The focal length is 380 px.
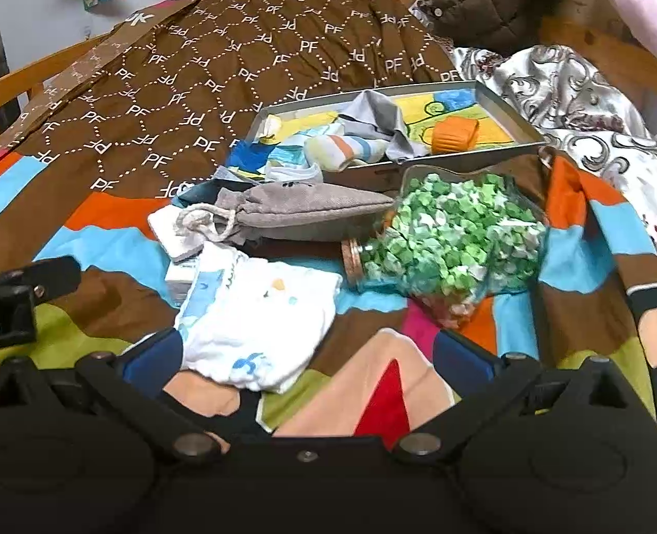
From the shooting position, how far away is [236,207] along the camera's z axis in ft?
1.14

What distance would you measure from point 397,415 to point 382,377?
33 mm

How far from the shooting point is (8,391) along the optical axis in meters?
0.07

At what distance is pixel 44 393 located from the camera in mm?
64

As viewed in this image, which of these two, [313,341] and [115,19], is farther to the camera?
[115,19]

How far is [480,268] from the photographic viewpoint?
30.9 cm

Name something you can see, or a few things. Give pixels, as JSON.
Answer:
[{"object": "bed", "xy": [70, 301]}]

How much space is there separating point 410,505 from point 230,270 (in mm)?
291

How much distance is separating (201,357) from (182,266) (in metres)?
0.10

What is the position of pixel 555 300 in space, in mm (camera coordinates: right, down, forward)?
(199, 30, 293)

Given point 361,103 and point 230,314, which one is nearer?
point 230,314

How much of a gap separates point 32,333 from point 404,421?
0.831 feet

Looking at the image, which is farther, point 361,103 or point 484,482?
point 361,103

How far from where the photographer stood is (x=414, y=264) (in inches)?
12.51

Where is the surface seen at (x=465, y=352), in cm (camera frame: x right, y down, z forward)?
(4.2, 2.6, 11.0)

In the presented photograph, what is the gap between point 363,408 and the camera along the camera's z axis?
0.26 meters

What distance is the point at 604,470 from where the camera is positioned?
4.3 cm

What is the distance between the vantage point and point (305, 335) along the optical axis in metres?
0.29
